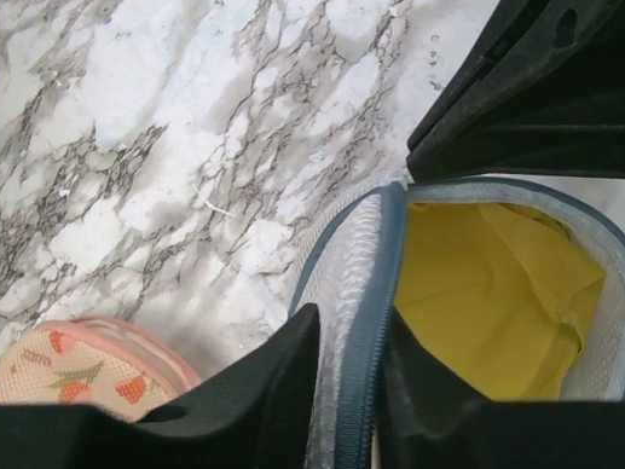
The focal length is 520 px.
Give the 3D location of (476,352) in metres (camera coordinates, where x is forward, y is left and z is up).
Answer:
(0.326, -0.106, -0.076)

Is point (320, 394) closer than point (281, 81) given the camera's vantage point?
Yes

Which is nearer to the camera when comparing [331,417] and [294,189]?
[331,417]

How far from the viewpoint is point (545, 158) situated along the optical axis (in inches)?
6.66

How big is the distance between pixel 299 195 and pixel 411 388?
29.9 cm

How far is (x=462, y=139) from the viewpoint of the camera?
167 millimetres

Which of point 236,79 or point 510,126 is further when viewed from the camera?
point 236,79

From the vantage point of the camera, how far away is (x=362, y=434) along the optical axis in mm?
107

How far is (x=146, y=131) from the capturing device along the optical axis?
407mm

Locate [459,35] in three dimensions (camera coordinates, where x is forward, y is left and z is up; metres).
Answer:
(0.370, -0.106, 0.143)

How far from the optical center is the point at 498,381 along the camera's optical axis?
315mm

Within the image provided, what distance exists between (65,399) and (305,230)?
190mm

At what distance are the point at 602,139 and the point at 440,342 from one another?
200mm

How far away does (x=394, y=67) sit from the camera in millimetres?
376

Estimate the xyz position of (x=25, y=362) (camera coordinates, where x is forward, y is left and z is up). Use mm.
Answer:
(356, 184, -83)

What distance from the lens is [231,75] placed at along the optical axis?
40.0 cm

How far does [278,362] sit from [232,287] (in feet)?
0.929

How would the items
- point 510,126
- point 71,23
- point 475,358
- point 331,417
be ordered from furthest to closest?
1. point 71,23
2. point 475,358
3. point 510,126
4. point 331,417

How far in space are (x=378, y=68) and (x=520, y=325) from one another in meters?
0.205

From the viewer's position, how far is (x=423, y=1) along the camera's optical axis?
0.378 m

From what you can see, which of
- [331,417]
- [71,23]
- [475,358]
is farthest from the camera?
[71,23]

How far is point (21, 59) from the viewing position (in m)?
0.437

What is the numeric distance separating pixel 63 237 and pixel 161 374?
0.470 feet
